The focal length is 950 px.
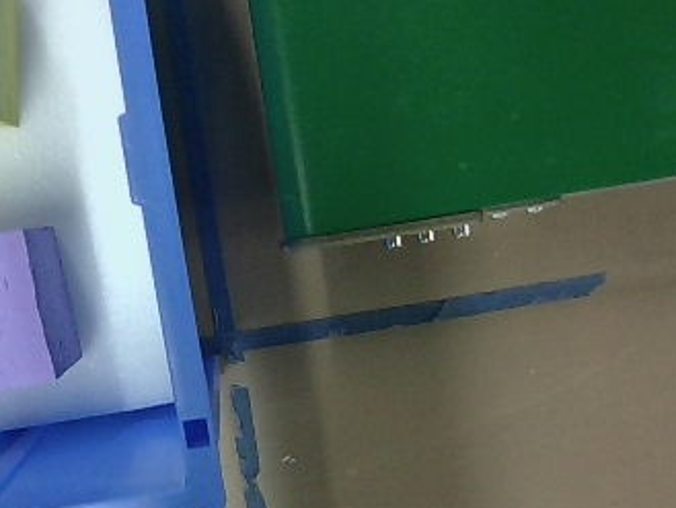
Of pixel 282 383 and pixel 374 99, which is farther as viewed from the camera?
pixel 282 383

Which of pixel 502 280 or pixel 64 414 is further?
pixel 502 280

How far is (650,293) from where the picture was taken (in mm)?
461

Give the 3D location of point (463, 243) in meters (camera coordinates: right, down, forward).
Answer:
(0.058, -0.004, 0.453)

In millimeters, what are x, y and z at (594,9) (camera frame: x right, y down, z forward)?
(96, -91, 379)

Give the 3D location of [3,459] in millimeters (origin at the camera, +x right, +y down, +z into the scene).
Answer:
(-137, 84, 373)

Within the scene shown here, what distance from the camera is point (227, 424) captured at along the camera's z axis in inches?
17.25

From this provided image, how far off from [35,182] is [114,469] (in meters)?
0.137

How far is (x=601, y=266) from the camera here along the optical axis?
0.459 m

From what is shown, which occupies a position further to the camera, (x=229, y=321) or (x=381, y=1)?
(x=229, y=321)

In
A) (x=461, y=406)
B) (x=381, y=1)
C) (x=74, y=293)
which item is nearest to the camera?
(x=381, y=1)

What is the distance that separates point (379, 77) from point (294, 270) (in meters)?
0.111

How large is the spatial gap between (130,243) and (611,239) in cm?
22.2

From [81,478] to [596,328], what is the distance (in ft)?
0.816

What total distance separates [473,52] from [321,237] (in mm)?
90

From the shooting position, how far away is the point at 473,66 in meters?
0.374

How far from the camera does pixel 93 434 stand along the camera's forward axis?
39.0 cm

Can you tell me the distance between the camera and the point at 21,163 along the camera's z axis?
16.18 inches

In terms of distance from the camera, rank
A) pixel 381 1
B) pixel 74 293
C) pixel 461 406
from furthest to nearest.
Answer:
pixel 461 406 → pixel 74 293 → pixel 381 1

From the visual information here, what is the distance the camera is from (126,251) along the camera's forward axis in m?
0.413

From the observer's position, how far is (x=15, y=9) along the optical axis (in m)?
0.405

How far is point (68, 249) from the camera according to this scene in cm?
41.1

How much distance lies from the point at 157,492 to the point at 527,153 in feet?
0.622
